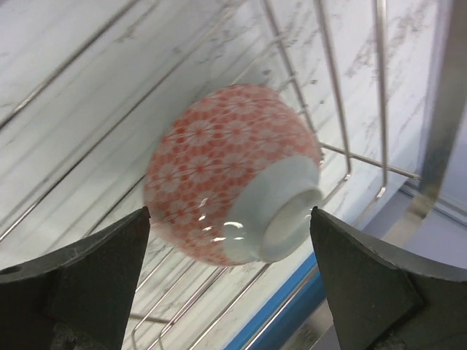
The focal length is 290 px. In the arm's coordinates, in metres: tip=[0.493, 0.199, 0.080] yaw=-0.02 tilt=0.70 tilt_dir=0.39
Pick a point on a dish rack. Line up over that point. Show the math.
Dish rack: pixel (441, 136)
Where the gripper would land: (170, 164)
Offset right in the image ≈ 0.115 m
Offset up in the image ≈ 0.028 m
Image right, in the arm's axes = (cos(yaw), sin(yaw)) = (cos(-0.02), sin(-0.02)) = (1.000, -0.020)
Image up, in the arm's axes = (-sin(yaw), cos(yaw)) = (0.020, 1.000)
Move = offset right × image right + offset up × image up = 0.115 × (1.000, -0.020) + 0.028 × (0.020, 1.000) = (0.116, 0.026) m
Target = tip + move = (0.493, 0.199) + (0.116, 0.026) = (0.609, 0.225) m
Distance to move = √(0.116² + 0.026²) = 0.119 m
Already lined up (within 0.02 m)? 0.119 ≥ 0.02, so no
